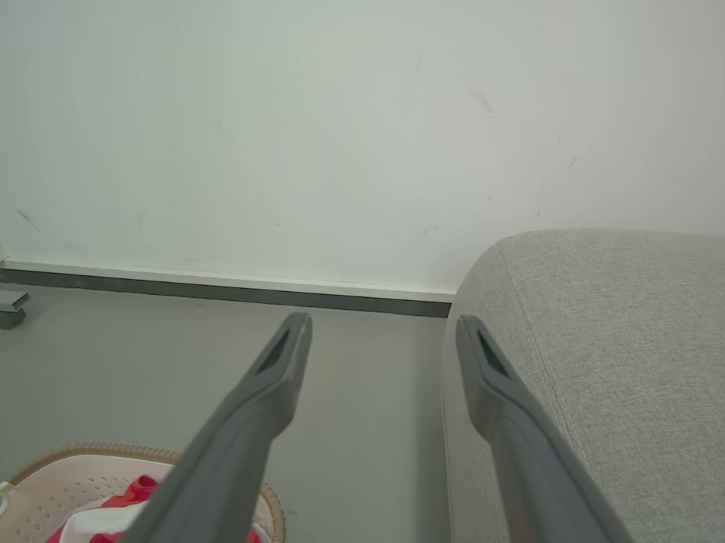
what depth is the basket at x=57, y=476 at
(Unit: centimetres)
39.1cm
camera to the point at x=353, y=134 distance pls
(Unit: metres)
0.631m
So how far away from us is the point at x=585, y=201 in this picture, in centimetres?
63.0cm
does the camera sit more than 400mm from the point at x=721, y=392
Nope
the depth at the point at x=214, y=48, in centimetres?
59.3cm
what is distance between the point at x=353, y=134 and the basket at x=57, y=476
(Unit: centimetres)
59.7cm
